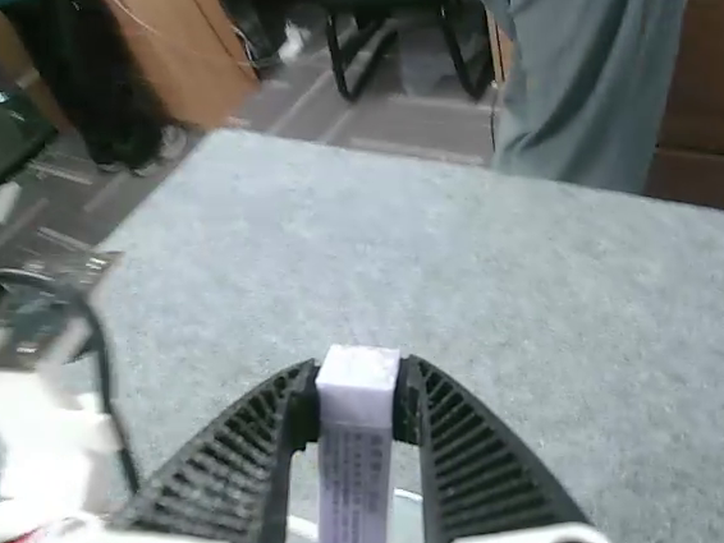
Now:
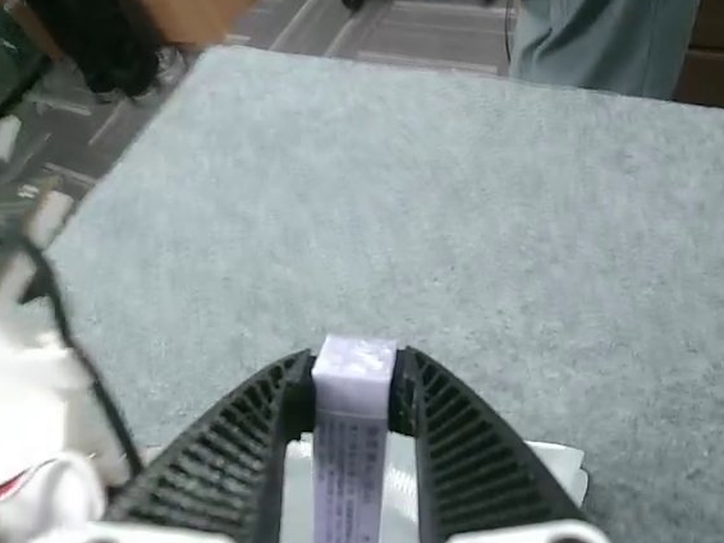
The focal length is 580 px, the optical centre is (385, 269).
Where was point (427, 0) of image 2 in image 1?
[420, 97]
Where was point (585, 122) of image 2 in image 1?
[556, 211]
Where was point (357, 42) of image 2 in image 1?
[352, 131]
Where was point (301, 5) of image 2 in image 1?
[301, 95]
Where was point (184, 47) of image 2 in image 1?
[188, 127]
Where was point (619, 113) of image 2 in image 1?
[587, 204]
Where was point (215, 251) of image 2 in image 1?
[204, 317]
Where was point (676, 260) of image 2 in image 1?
[638, 340]
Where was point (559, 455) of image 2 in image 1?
hidden
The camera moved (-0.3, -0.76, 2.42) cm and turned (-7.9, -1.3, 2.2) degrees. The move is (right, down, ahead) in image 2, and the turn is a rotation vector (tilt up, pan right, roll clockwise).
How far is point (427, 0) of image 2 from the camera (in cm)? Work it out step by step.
Same point in image 1: (420, 97)
Lens distortion: small
With the camera's turn undone = (420, 97) rotated by (7.9, 1.3, -2.2) degrees = (427, 4)
Disparity in y = 4 − 0 = 4 px, too small to triangulate
Estimated depth ≈ 150.4 cm
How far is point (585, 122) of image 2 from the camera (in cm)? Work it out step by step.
Same point in image 1: (556, 211)
Lens distortion: small
With the camera's turn undone = (556, 211) rotated by (7.9, 1.3, -2.2) degrees = (571, 121)
Disparity in x = 571 − 585 = -14 px
Pixels from centre = 571 − 385 = 186 px
Depth = (focal length × move right − pixels from centre × move ahead) / disparity = (580 × (-0.3) − 186 × 2.42) / (-14) = (-174 − 450.12) / (-14) = -624.12 / (-14) = 44.6 cm
